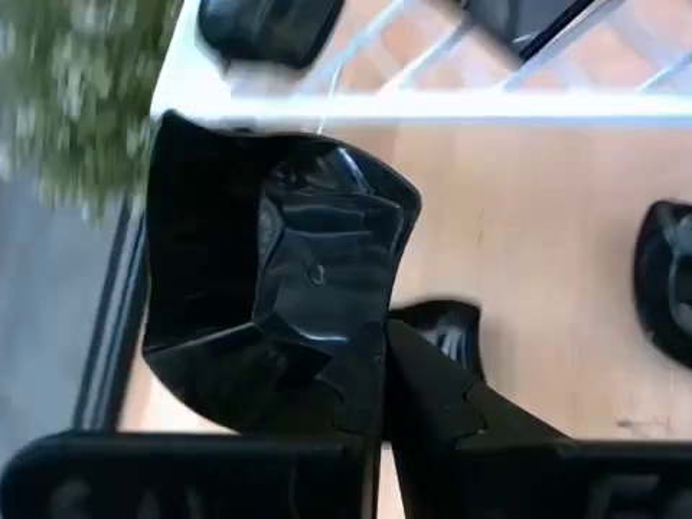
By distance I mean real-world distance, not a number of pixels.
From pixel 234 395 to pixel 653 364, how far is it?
0.243 meters

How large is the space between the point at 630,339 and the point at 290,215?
23.3 cm

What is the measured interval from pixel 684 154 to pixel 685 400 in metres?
0.142

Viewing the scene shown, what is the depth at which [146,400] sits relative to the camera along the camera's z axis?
1.395 feet

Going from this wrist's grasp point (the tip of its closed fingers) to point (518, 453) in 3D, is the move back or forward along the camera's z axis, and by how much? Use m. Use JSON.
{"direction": "back", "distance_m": 0.066}

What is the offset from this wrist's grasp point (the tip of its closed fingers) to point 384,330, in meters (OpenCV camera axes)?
(0.000, -0.005, -0.009)

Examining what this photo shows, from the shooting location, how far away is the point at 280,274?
132 millimetres

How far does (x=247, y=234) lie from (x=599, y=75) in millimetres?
292

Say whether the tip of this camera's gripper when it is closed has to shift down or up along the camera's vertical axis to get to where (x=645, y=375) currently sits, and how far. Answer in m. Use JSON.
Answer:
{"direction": "down", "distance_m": 0.045}

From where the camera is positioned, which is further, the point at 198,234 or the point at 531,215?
the point at 531,215

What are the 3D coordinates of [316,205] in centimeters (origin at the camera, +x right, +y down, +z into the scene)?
(-0.8, -1.5, 13.1)

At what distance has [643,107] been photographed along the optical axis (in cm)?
29.7

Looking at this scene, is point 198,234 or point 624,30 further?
point 624,30

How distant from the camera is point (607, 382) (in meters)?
0.269

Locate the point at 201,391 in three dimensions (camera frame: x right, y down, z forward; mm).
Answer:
(-42, 38, 133)

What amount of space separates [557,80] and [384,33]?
169 millimetres

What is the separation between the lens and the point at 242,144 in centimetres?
13.5

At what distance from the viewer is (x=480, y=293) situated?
1.032 feet

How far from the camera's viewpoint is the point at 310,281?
0.427 ft

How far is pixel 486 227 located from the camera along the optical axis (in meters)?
0.324

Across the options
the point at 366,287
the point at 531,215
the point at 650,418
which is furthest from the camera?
the point at 531,215

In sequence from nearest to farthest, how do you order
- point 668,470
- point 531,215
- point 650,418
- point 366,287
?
point 668,470, point 366,287, point 650,418, point 531,215

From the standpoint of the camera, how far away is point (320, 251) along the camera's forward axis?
0.130 m

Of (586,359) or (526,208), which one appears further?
(526,208)

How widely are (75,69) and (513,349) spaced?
0.308 metres

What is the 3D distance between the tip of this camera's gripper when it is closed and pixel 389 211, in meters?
0.038

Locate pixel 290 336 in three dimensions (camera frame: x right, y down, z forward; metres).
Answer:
(-0.016, 0.021, 0.130)
